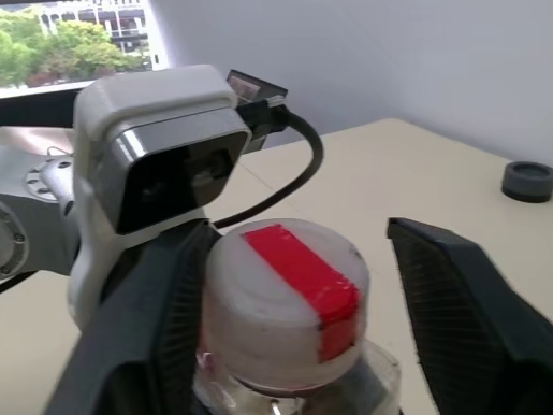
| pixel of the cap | column 284, row 299 |
